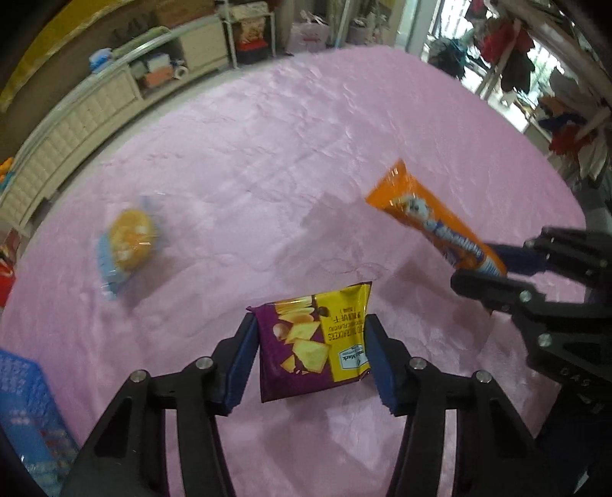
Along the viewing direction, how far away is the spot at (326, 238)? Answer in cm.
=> About 16.0 centimeters.
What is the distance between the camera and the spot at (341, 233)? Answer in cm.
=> I'd estimate 16.2 centimeters.
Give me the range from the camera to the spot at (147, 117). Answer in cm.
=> The spot at (147, 117) sits about 87.9 centimeters away.
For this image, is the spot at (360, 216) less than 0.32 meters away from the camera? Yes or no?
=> yes
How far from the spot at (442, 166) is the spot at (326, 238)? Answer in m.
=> Around 0.145 meters.
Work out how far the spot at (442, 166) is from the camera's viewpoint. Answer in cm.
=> Roughly 19.2 centimeters from the viewpoint.
